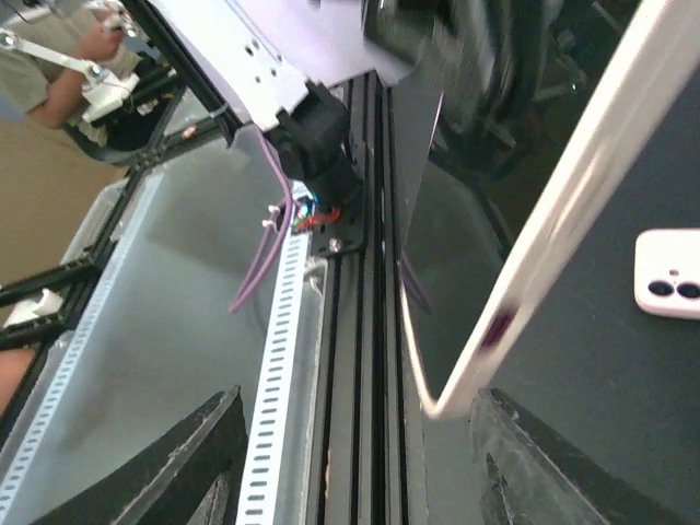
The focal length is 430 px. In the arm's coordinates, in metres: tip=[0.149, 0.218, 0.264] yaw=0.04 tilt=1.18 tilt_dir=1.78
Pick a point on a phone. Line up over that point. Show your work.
Phone: pixel (667, 254)
Spot straight below the gripper: below the picture
Offset right in the picture ≈ 0.164 m
Offset up in the picture ≈ 0.185 m
Picture right, in the arm's axes = (cos(yaw), sin(yaw)) = (cos(0.04), sin(0.04)) = (0.999, 0.040)
Picture up, in the arm's axes = (-sin(yaw), cos(yaw)) = (-0.040, 0.999)
Move = offset right × picture right + offset up × picture up = 0.164 × (0.999, 0.040) + 0.185 × (-0.040, 0.999) = (0.156, 0.191) m
New position = tip + move = (0.149, 0.218) + (0.156, 0.191) = (0.305, 0.409) m
Length of the move = √(0.156² + 0.191²) = 0.247 m
Lined up already (within 0.02 m)? 0.247 ≥ 0.02, so no
